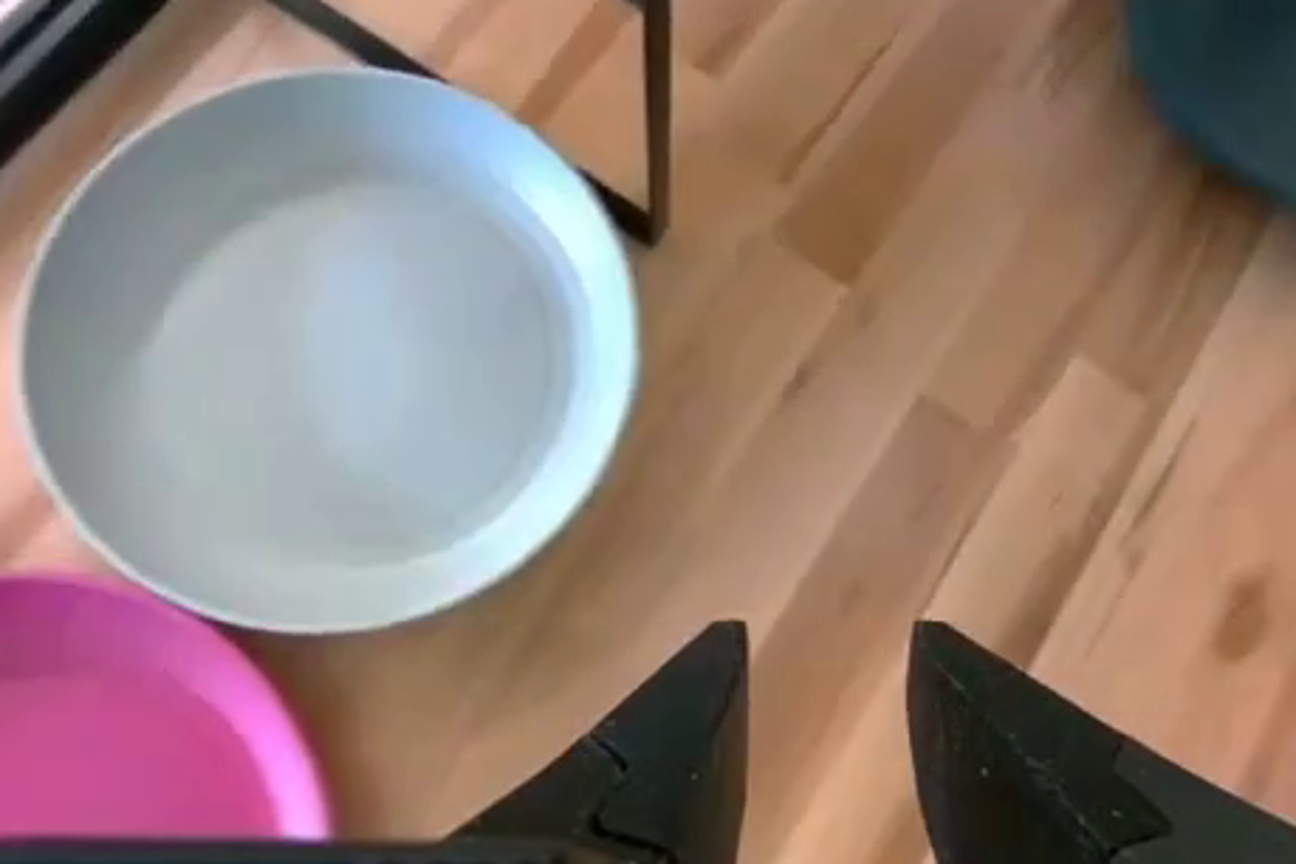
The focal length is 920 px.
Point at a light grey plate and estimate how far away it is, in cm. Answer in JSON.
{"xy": [331, 345], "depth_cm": 32.3}
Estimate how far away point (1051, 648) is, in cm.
33.9
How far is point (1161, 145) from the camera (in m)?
0.390
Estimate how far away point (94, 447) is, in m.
0.293
